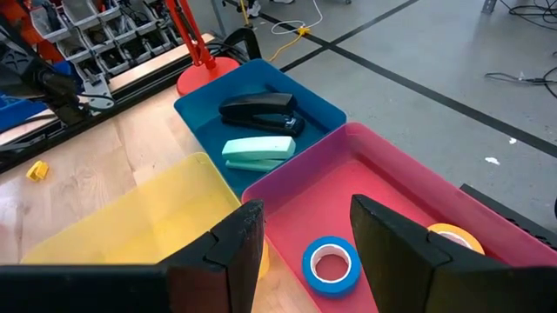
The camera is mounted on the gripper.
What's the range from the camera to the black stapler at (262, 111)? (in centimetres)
46.1 centimetres.

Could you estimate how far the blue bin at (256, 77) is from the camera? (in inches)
I'd say 21.4 inches.

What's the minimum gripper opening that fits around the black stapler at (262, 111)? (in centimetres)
That'd be about 6.5 centimetres.

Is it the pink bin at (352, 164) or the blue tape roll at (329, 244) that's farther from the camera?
The pink bin, I'd say.

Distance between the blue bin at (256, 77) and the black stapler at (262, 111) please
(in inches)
About 4.6 inches apart.

